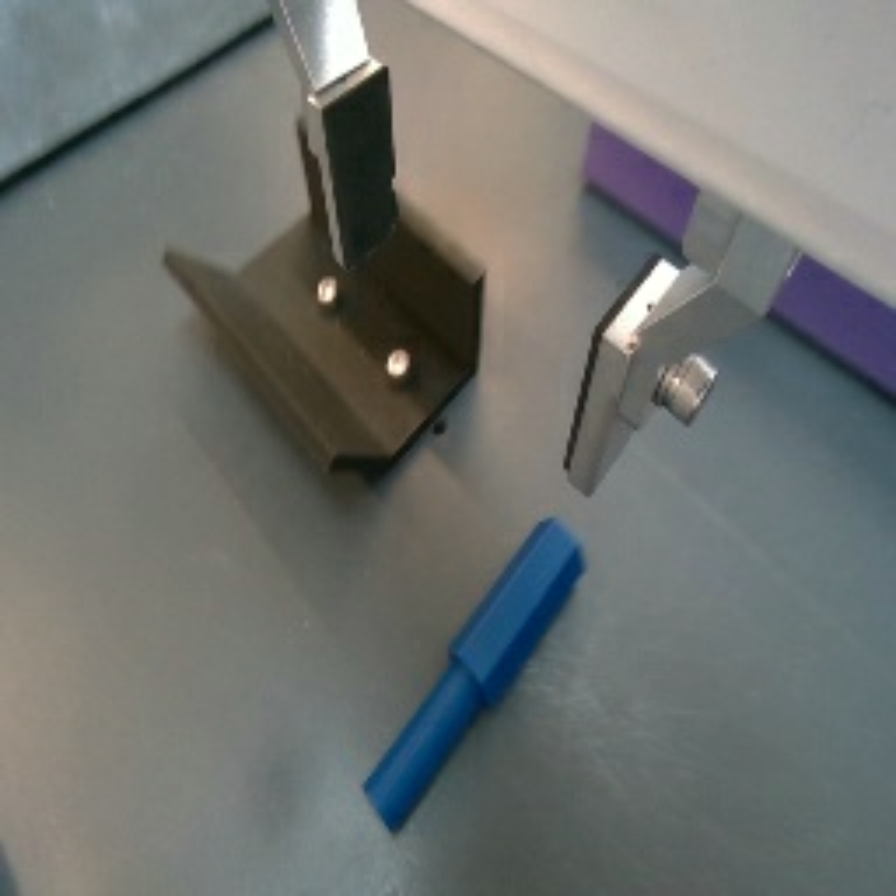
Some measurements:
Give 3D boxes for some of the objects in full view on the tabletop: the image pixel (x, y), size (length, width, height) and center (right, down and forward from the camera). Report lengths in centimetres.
- blue plastic peg: [523, 603], [9.7, 2.1, 2.1], [1.2, 6.0, 19.6] cm

